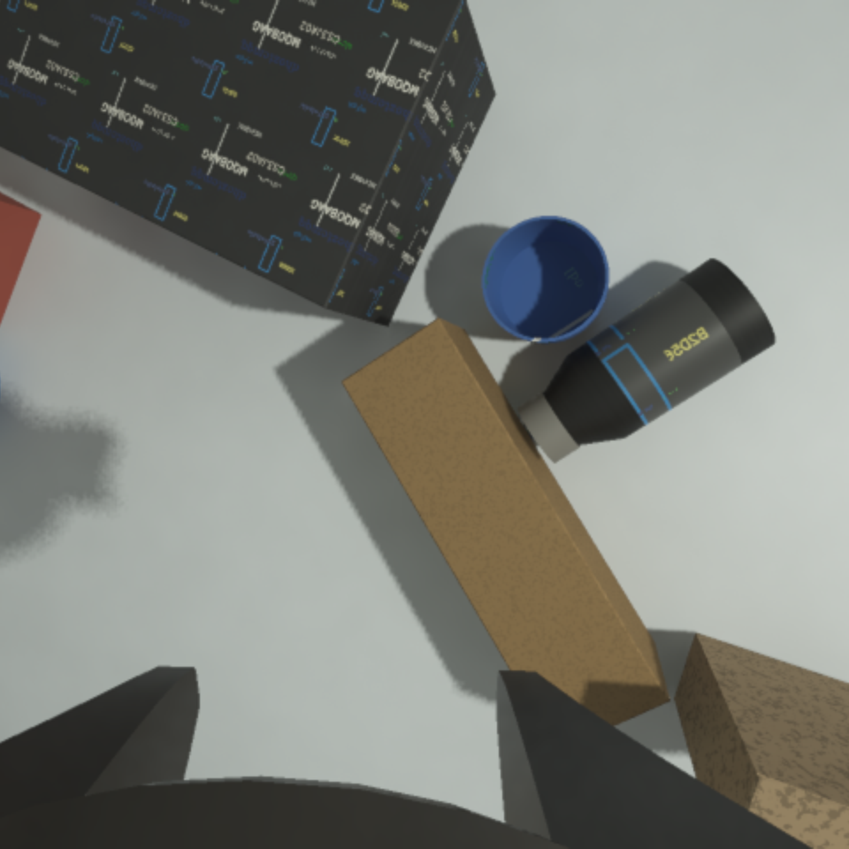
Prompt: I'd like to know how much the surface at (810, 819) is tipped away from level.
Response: 0°

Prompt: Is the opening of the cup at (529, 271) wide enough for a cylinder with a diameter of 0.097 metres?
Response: Nope

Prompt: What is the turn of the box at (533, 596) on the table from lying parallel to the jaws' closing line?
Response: 58°

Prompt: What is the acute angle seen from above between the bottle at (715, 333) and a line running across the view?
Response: 34°

